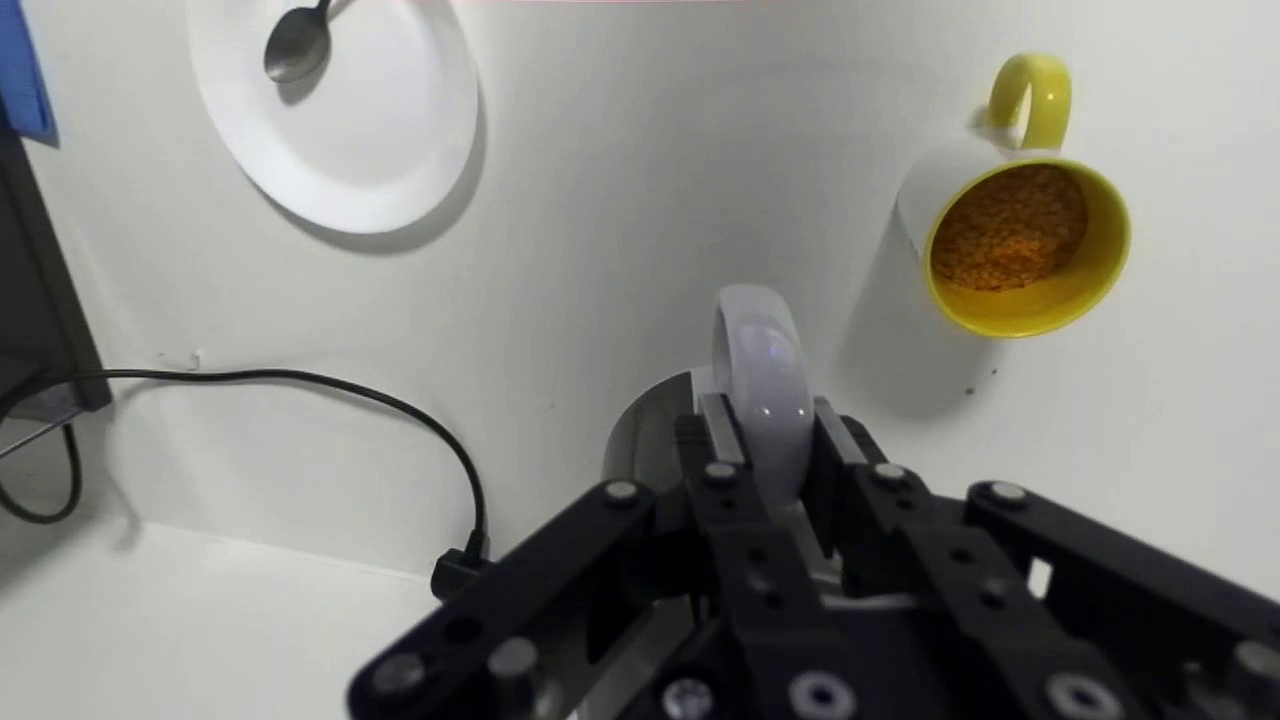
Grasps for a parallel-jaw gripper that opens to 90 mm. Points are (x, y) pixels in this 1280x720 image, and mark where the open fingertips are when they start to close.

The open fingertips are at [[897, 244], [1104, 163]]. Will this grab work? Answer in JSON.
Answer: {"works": true}

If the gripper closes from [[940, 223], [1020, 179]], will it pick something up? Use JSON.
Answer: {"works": false, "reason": "too_narrow"}

